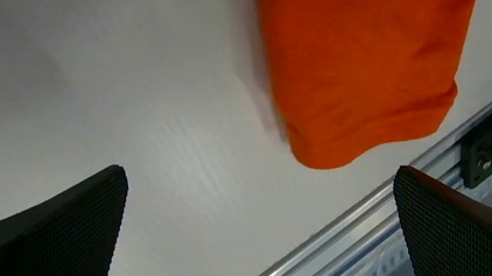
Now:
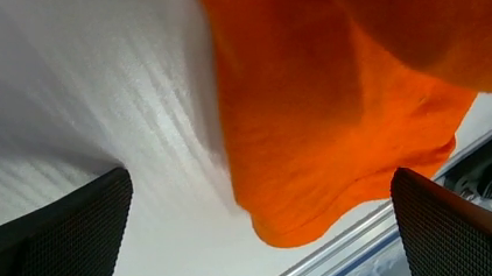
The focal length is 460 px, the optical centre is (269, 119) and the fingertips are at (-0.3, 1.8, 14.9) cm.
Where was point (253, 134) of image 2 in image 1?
[288, 39]
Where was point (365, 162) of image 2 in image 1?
[381, 100]
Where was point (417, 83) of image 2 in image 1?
[415, 22]
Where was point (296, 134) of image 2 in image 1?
[320, 44]
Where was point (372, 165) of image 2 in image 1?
[387, 106]
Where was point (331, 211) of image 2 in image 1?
[356, 140]
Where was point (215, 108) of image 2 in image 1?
[257, 31]
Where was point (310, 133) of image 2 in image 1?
[332, 46]
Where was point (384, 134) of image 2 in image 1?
[393, 73]
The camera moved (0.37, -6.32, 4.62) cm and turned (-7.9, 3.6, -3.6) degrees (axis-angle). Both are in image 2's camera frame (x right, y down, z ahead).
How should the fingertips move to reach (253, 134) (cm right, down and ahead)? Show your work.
In image 1: (288, 39)
Lens distortion: small
Corrected for the turn = (288, 39) rotated by (7.9, -3.6, 3.6) degrees = (266, -28)
Disparity in y = -28 − 134 = -162 px
Pixels from centre = -28 − 119 = -147 px
Depth = (focal length × move down − pixels from centre × move ahead) / disparity = (460 × (-6.32) − (-147) × 4.62) / (-162) = (-2907.2 − (-679.14)) / (-162) = -2228.06 / (-162) = 13.8 cm
Right of the camera = (x − centre x) × depth / focal length = (253 − 269) × 13.8 / 460 = -0.5 cm
Down from the camera = (y − centre y) × depth / focal length = (134 − 119) × 13.8 / 460 = 0.5 cm
From the fingertips = (right, down, depth) − fingertips = (-0.5, 0.5, 13.8) − (-0.3, 1.8, 14.9) = (-0.2, -1.3, -1.1) cm
Between the fingers? maybe
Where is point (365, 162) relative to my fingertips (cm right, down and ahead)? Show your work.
In image 1: (381, 100)
Lens distortion: small
Corrected for the turn = (381, 100) rotated by (7.9, -3.6, 3.6) degrees = (355, 43)
Disparity in y = 43 − 162 = -119 px
Pixels from centre = 43 − 119 = -76 px
Depth = (focal length × move down − pixels from centre × move ahead) / disparity = (460 × (-6.32) − (-76) × 4.62) / (-119) = (-2907.2 − (-351.12)) / (-119) = -2556.08 / (-119) = 21.5 cm
Right of the camera = (x − centre x) × depth / focal length = (365 − 269) × 21.5 / 460 = 4.5 cm
Down from the camera = (y − centre y) × depth / focal length = (162 − 119) × 21.5 / 460 = 2.0 cm
From the fingertips = (right, down, depth) − fingertips = (4.5, 2.0, 21.5) − (-0.3, 1.8, 14.9) = (4.8, 0.2, 6.6) cm
Between the fingers? no
